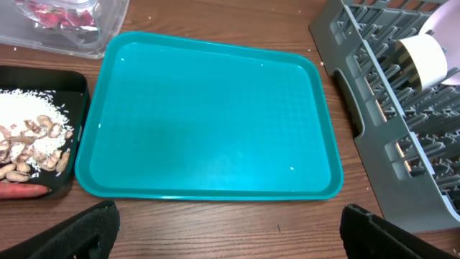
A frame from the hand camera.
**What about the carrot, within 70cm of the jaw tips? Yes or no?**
yes

